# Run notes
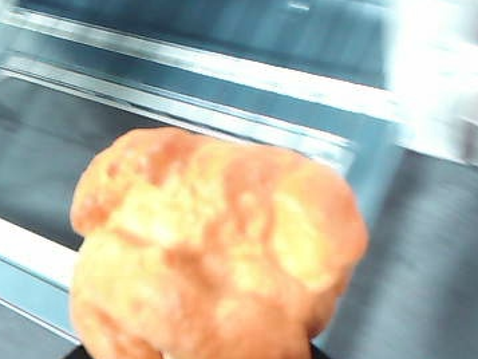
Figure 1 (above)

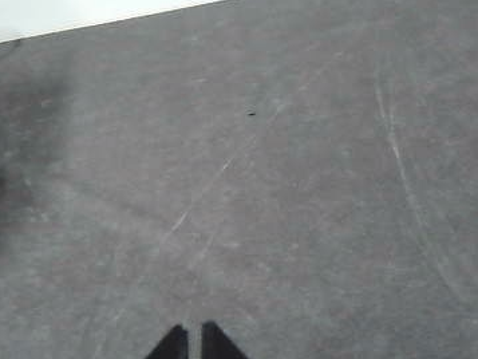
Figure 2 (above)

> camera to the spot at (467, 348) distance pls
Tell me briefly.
Close to 10.0 inches.
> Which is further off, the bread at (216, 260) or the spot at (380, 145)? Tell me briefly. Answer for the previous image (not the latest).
The spot at (380, 145) is deeper.
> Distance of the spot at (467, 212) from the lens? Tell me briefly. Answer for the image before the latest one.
Its depth is about 12.7 inches.
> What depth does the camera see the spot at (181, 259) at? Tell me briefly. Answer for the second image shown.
12.7 inches or so.
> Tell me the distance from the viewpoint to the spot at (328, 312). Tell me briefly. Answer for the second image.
11.0 inches, roughly.
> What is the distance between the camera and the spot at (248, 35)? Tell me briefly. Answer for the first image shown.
About 15.5 inches from the camera.
